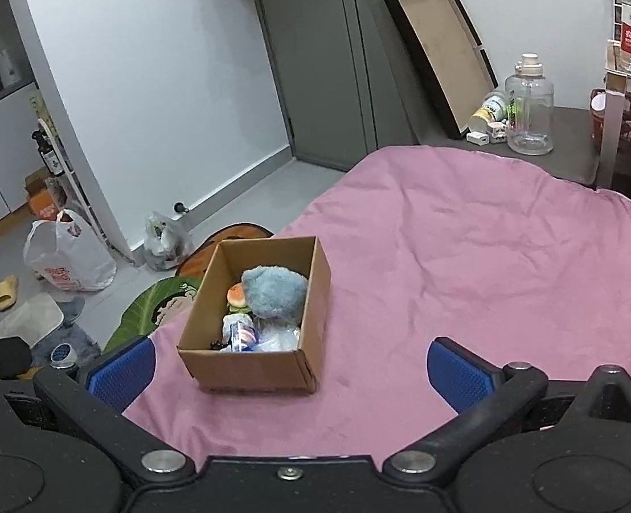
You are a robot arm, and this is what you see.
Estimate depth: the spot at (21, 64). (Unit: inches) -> 77.7 in
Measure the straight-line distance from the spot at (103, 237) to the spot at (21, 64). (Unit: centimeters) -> 146.4 cm
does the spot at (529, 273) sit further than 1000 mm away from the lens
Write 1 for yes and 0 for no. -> 0
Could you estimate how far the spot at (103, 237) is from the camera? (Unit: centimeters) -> 166.5 cm
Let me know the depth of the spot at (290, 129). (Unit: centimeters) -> 195.5 cm
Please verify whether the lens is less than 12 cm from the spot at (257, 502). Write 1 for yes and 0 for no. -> 1
